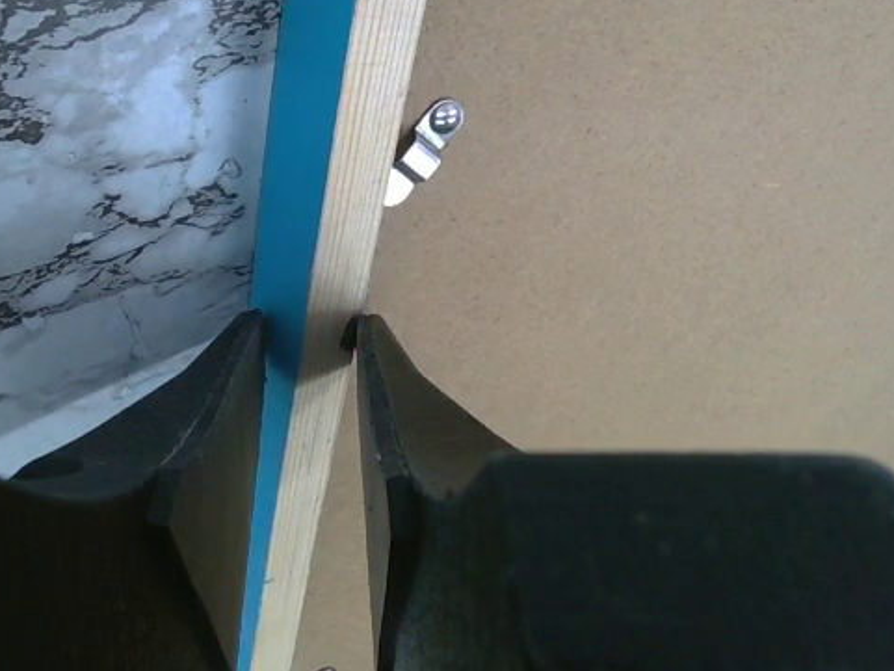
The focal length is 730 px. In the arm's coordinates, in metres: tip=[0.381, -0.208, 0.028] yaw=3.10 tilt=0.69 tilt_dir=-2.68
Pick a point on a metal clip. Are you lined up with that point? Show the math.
Metal clip: pixel (441, 121)
Going straight down, the gripper lands at: (309, 329)
Gap right in the image: about 0.042 m
Gap up in the image: about 0.032 m
Image right, in the arm's axes = (cos(yaw), sin(yaw)) = (cos(3.10), sin(3.10)) = (-0.999, 0.042)
Image up, in the arm's axes = (-sin(yaw), cos(yaw)) = (-0.042, -0.999)
Move = gap right * image right + gap up * image up = 0.042 * (-0.999, 0.042) + 0.032 * (-0.042, -0.999) = (-0.043, -0.030) m
New position = tip + move = (0.381, -0.208) + (-0.043, -0.030) = (0.338, -0.238) m
Length of the move = sqrt((-0.043)^2 + (-0.030)^2) = 0.052 m
Lined up (within 0.02 m)? 0.052 >= 0.02, so no
